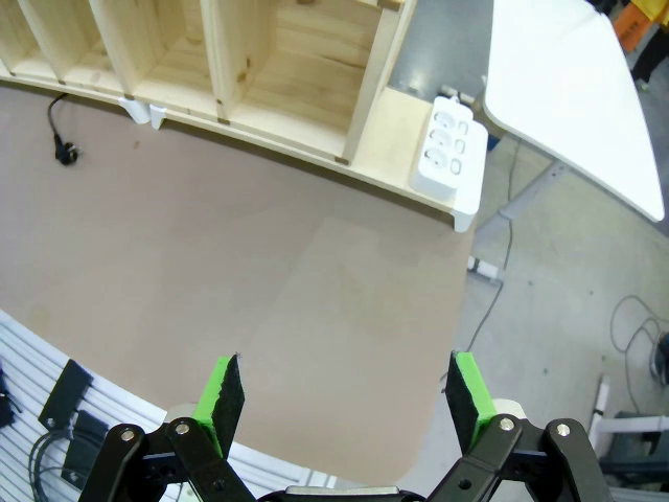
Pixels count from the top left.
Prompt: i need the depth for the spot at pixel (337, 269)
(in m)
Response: The spot at pixel (337, 269) appears at a camera distance of 0.546 m.

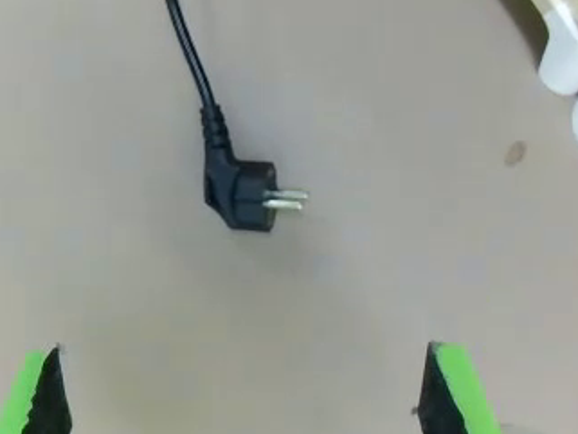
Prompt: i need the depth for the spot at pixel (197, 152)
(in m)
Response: The spot at pixel (197, 152) appears at a camera distance of 0.351 m.

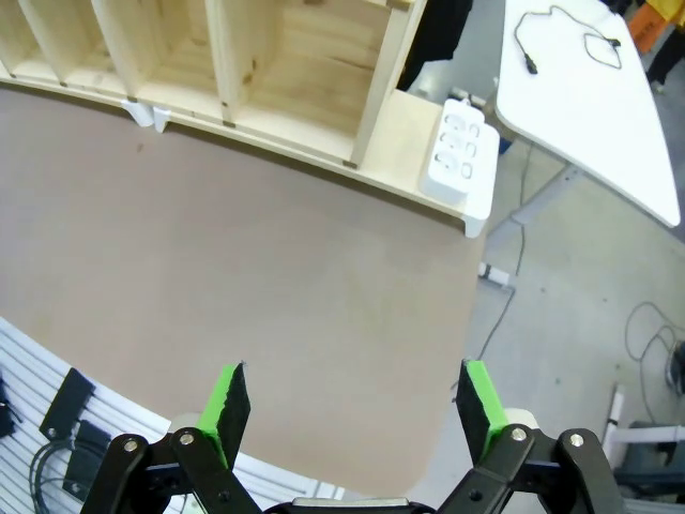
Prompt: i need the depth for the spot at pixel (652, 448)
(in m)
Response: The spot at pixel (652, 448) appears at a camera distance of 1.333 m.

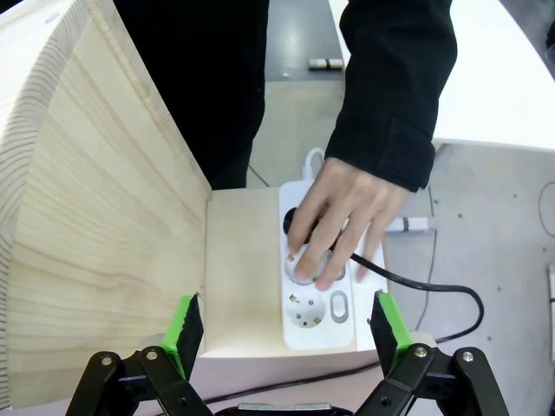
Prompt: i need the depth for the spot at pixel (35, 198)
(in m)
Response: The spot at pixel (35, 198) appears at a camera distance of 0.102 m.

